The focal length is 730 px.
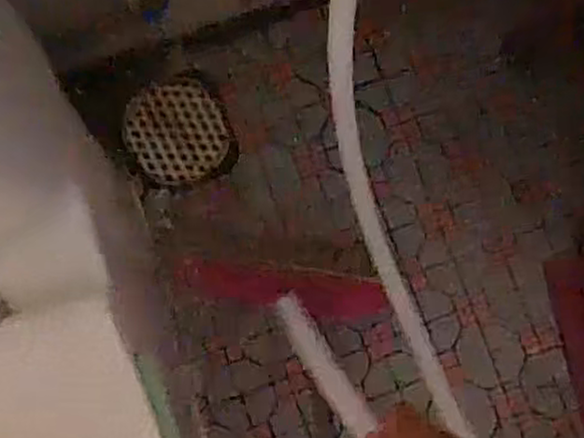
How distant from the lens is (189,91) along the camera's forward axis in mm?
926

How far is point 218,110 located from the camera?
929 mm

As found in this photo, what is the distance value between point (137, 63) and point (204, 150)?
0.14 meters

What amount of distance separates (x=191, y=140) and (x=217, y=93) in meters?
0.07

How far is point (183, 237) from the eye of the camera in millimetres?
926

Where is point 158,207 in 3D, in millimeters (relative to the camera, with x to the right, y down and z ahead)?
(-168, -14, 917)

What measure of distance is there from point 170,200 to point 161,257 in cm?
7.3

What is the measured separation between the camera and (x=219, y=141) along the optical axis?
0.93 m

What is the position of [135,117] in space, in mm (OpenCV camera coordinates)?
(-197, -129, 923)

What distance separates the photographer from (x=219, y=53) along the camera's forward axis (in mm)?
921

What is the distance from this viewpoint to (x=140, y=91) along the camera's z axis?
0.92 meters

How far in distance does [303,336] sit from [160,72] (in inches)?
19.14

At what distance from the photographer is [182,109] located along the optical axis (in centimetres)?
92.7

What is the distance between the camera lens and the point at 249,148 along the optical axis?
0.93m

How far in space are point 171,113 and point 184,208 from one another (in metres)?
0.12

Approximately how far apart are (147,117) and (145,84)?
0.135 feet

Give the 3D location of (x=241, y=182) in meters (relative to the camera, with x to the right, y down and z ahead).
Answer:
(-0.065, -0.047, 0.933)

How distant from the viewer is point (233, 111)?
930 mm
